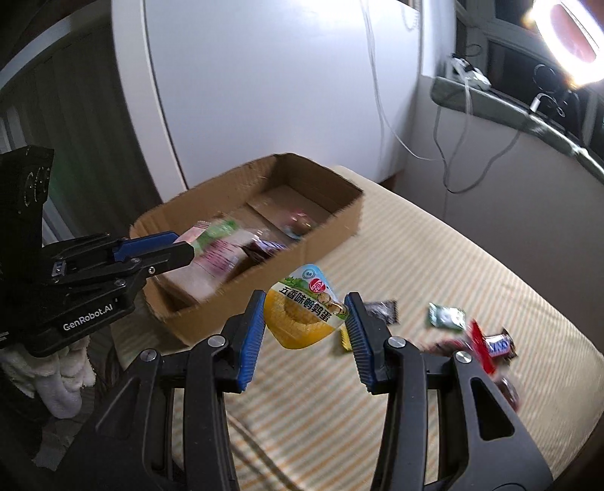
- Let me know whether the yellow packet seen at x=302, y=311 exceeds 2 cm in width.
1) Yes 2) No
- 1
